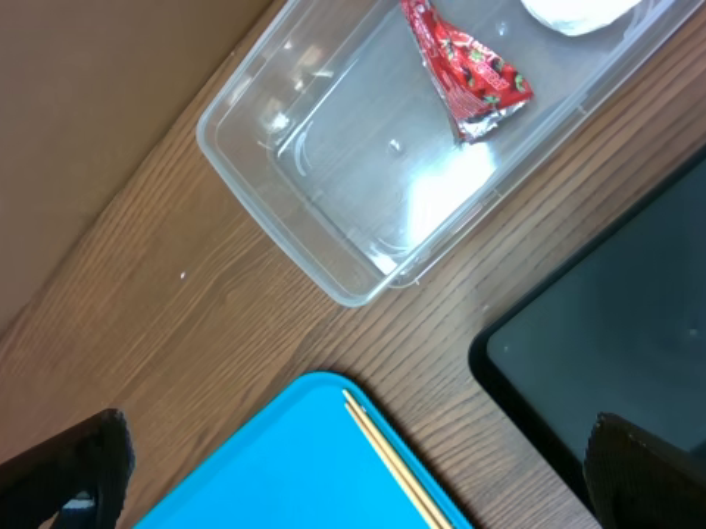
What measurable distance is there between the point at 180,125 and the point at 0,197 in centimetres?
17.0

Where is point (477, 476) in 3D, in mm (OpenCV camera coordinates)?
(104, 177, 396)

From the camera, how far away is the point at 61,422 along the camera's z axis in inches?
21.56

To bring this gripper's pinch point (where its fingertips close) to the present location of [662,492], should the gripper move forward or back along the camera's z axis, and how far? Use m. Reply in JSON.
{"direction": "back", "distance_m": 0.023}

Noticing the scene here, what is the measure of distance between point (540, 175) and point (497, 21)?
5.09 inches

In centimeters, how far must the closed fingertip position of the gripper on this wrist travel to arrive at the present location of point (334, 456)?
36.9

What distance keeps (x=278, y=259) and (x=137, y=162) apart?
18.8 centimetres

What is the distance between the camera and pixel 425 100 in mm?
402

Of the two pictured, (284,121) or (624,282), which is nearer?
(624,282)

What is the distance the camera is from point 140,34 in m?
0.38

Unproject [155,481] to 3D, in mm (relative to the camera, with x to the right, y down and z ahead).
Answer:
(-210, 230, 506)

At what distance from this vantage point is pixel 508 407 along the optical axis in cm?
38.2

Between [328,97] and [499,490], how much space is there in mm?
367

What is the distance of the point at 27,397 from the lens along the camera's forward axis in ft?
1.85

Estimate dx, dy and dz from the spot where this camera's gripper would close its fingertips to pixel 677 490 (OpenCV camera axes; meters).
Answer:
(0.047, -0.002, -0.026)

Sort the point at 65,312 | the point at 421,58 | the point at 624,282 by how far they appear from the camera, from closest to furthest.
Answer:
the point at 624,282, the point at 421,58, the point at 65,312

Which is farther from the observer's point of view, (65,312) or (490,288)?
(65,312)

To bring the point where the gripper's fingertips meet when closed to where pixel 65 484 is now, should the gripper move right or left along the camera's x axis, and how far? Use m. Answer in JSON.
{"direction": "left", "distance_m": 0.046}

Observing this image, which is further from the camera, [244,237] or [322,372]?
[244,237]

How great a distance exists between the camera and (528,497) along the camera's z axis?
1.255 ft

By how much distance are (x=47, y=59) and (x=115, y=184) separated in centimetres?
17.0

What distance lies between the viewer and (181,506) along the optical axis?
492 millimetres

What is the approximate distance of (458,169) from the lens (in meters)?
0.40

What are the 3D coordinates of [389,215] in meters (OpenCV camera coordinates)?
(0.031, -0.043, 0.416)

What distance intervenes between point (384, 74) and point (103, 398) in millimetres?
451

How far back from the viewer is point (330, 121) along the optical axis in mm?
431

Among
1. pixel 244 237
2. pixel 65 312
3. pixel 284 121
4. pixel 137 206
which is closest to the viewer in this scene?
pixel 284 121
